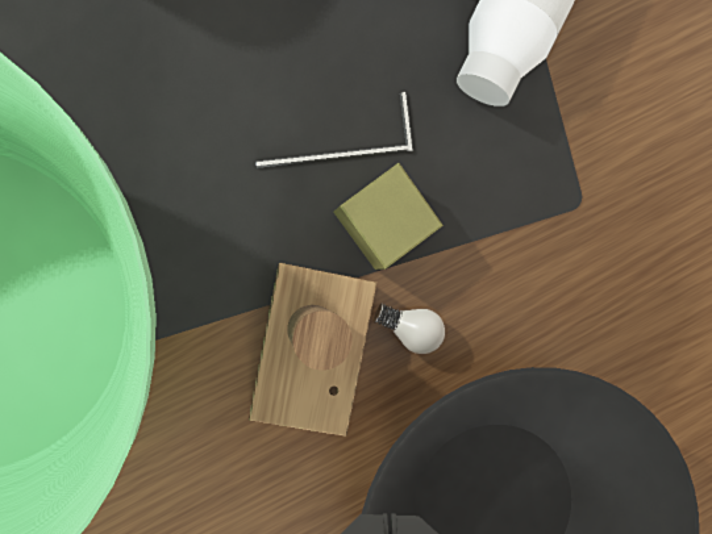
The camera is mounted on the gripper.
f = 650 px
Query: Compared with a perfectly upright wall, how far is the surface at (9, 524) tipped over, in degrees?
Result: 17°
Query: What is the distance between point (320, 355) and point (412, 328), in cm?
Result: 8.2 centimeters
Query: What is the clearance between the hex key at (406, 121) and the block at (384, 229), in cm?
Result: 1.0 centimeters
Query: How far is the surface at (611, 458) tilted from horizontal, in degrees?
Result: 52°
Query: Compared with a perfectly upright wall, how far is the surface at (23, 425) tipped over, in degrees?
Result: 90°
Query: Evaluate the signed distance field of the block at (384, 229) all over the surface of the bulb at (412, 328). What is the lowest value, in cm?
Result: 1.8 centimeters
